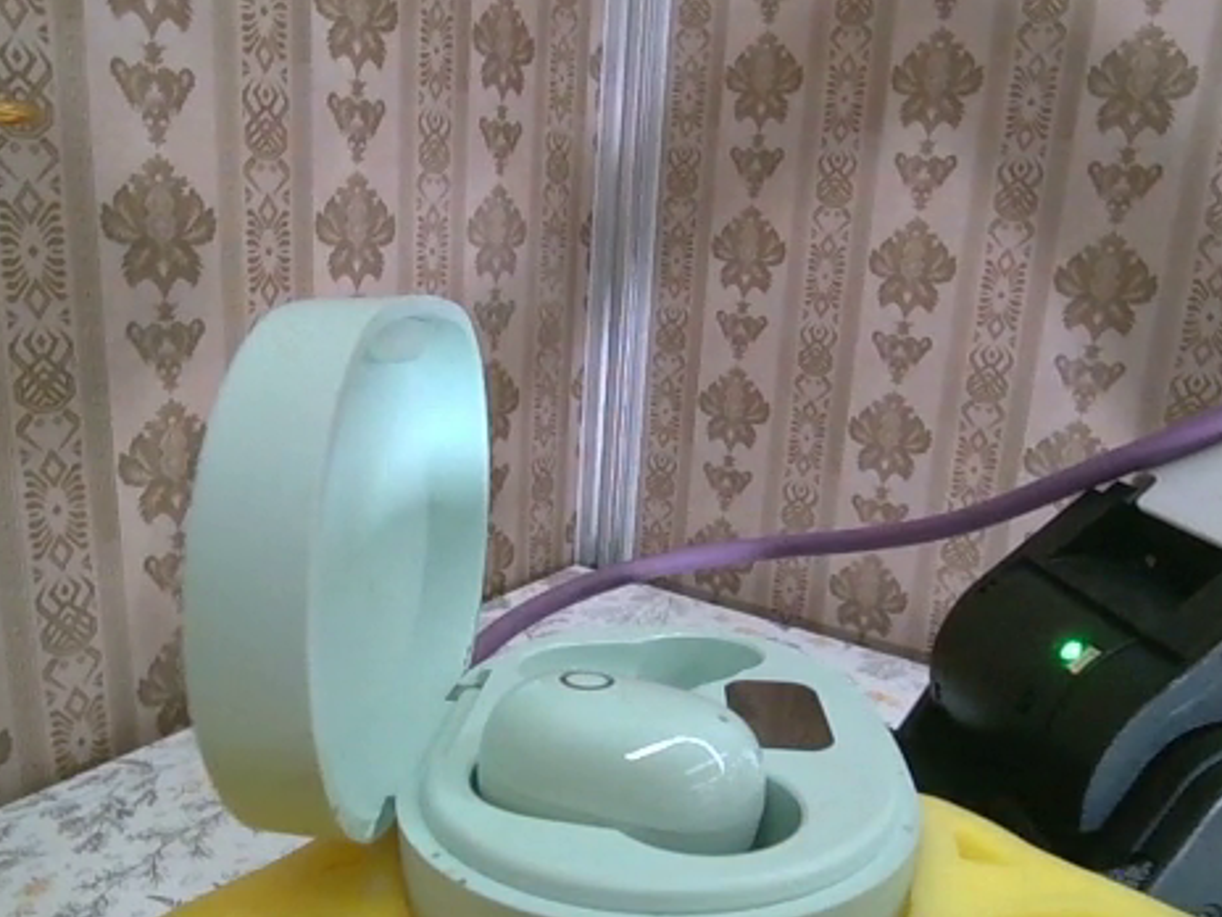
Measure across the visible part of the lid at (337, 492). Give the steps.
True size ≈ 3.6 cm
Endpoints: (326, 832), (344, 300)
Size in pixels = √((344 − 326)² + (832 − 300)²) = 532 px
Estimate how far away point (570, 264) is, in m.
0.883
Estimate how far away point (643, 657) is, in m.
0.104
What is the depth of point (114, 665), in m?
0.587
